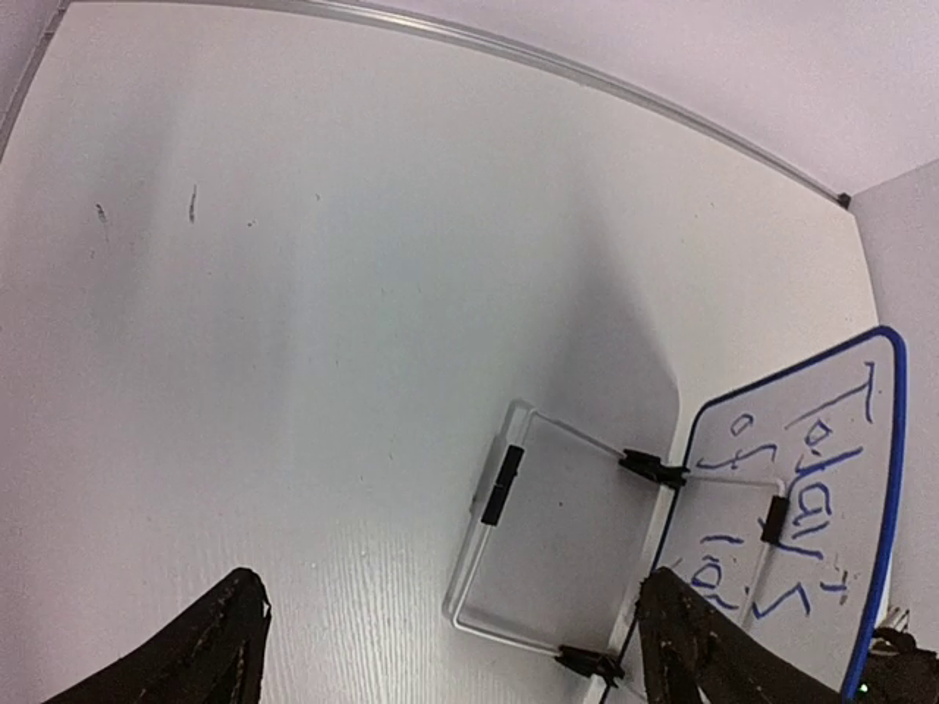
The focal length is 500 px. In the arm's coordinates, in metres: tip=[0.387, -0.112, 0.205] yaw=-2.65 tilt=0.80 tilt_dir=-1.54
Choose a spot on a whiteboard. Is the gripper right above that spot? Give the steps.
Whiteboard: pixel (816, 426)
Spot straight below the gripper: (314, 511)
Error right in the picture ≈ 0.233 m
Error up in the picture ≈ 0.040 m
Picture right, in the arm's axes = (cos(yaw), sin(yaw)) = (cos(-2.65), sin(-2.65)) = (-0.882, -0.472)
Picture up, in the arm's axes = (-sin(yaw), cos(yaw)) = (0.472, -0.882)
Move = error right × picture right + error up × picture up = 0.233 × (-0.882, -0.472) + 0.040 × (0.472, -0.882) = (-0.187, -0.145) m
Target = tip + move = (0.387, -0.112) + (-0.187, -0.145) = (0.200, -0.257) m
Distance to move = √((-0.187)² + (-0.145)²) = 0.237 m
Lined up (within 0.02 m)? 0.237 ≥ 0.02, so no
